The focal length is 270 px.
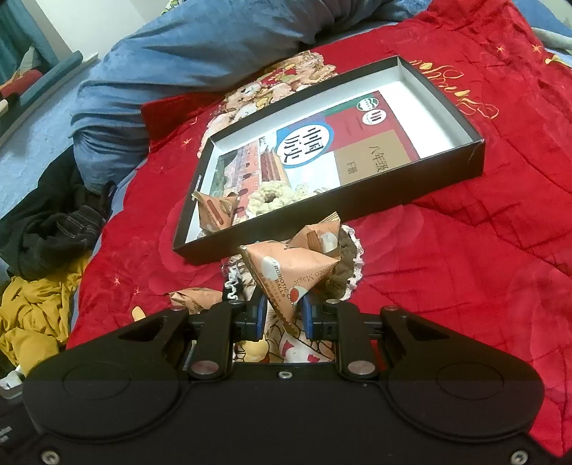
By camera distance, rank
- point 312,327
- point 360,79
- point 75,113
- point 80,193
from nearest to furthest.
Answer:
point 312,327
point 360,79
point 75,113
point 80,193

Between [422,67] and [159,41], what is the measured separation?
0.578 m

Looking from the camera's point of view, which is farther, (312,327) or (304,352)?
(304,352)

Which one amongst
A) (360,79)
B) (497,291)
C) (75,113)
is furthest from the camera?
(75,113)

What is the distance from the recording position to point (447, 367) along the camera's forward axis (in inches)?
1.92

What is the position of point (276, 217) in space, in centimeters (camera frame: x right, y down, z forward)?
(-0.8, -0.7, 23.1)

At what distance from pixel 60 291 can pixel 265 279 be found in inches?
23.33

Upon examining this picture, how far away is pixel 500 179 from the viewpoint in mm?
168

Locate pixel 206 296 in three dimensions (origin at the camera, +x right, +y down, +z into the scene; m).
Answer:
(-0.071, 0.063, 0.227)

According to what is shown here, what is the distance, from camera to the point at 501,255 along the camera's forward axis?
14.4 centimetres

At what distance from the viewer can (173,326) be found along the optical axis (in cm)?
7.4

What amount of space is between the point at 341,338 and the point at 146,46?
2.378ft

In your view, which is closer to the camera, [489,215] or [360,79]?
[489,215]

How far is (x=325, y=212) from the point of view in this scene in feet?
0.735

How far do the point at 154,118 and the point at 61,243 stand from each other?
375mm

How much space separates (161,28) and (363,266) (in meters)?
0.685

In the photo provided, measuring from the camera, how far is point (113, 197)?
1.983 feet

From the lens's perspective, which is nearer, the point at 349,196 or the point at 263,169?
the point at 349,196

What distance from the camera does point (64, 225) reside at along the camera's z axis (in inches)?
20.45

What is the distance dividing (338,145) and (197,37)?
464 millimetres

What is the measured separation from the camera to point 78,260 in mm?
487

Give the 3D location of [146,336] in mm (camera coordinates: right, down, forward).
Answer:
(-44, 35, 72)

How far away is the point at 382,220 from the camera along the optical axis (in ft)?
0.701
